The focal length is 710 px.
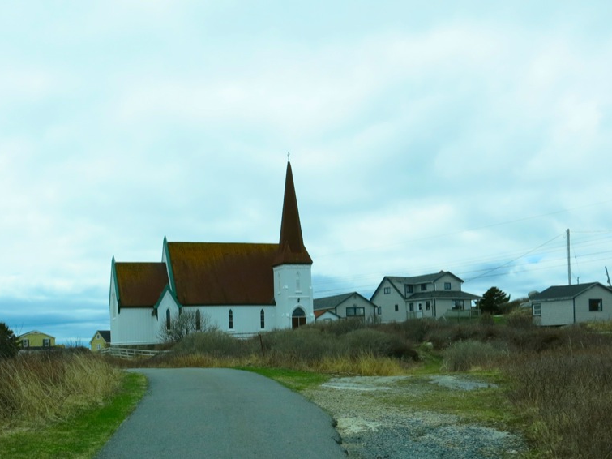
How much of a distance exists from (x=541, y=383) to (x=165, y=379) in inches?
481

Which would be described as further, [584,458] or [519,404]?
[519,404]

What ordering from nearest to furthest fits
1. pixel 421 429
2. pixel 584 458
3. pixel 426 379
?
pixel 584 458 < pixel 421 429 < pixel 426 379

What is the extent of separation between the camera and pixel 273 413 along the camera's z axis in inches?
519

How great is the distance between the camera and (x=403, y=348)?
40.5m

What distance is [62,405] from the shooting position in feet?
43.9

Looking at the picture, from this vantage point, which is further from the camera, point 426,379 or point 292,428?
point 426,379

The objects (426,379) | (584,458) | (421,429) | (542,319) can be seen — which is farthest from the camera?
(542,319)

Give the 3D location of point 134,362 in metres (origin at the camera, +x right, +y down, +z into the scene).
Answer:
(-9.70, 7.53, 40.32)

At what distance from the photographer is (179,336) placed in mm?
58697

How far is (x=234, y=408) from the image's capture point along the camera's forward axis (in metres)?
13.8

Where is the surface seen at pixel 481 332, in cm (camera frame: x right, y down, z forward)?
(1142, 667, 4630)

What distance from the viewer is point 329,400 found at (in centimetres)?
1531

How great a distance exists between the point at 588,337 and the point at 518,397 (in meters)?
23.0

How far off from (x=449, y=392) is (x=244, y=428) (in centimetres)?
621

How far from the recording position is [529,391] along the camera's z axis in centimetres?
1275

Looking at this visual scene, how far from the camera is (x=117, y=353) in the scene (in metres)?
57.7

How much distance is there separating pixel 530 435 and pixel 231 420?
196 inches

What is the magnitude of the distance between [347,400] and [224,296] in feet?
179

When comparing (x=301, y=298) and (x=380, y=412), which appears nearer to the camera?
(x=380, y=412)

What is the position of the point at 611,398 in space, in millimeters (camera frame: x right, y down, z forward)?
(4554, 2520, 10615)

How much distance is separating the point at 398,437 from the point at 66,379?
795cm

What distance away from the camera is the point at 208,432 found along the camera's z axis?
434 inches
